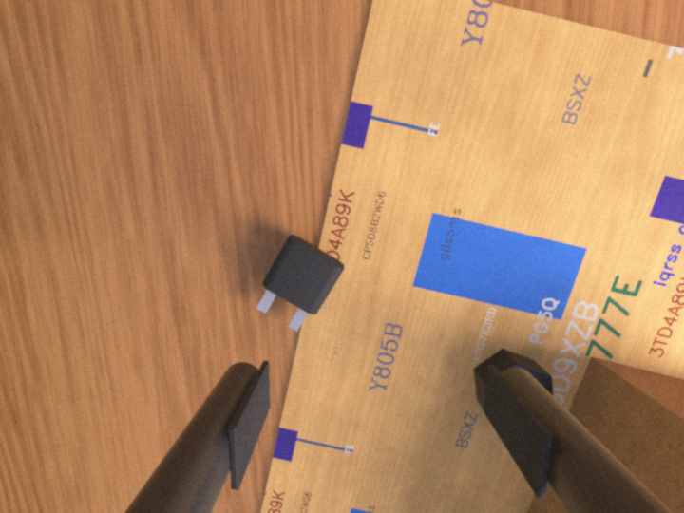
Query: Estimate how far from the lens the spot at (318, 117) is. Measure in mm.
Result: 202 millimetres
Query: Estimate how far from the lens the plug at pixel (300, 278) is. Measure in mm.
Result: 199 millimetres
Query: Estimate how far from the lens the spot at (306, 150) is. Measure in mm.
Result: 205 millimetres
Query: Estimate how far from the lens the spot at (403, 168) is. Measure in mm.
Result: 204 millimetres
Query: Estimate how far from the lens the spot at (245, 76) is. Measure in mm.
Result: 199 millimetres
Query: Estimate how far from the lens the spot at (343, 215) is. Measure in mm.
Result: 209 millimetres
